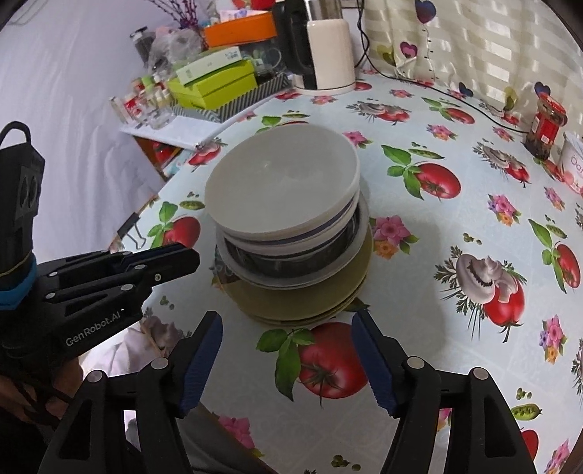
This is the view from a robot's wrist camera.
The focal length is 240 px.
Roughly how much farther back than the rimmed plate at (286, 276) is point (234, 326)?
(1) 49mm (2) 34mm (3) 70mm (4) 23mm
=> 1
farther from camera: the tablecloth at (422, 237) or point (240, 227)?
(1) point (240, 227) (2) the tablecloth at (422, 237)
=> 2
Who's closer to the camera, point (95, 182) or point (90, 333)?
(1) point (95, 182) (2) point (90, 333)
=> 2
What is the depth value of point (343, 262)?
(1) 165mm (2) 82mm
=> 1
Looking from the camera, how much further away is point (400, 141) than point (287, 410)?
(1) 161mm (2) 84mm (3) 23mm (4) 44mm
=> 1
